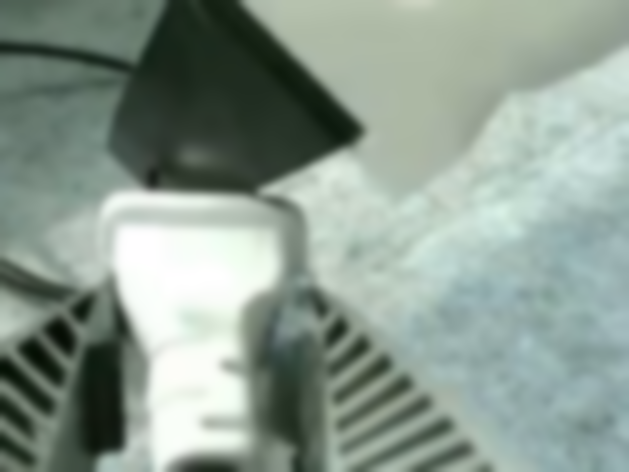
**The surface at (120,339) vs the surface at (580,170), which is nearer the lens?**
That would be the surface at (120,339).

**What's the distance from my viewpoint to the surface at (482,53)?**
Roughly 9.9 cm from the viewpoint.

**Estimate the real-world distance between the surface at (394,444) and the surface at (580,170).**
That's roughly 26.2 cm.

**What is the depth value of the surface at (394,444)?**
Approximately 10.3 cm.

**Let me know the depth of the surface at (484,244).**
I'd estimate 31.6 cm.

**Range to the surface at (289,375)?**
Looks like 12.5 cm.

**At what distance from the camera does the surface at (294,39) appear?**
Estimated at 10.3 cm.

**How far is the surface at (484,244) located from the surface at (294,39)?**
About 21.9 cm, straight-line.

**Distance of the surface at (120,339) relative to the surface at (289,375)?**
~2.0 cm

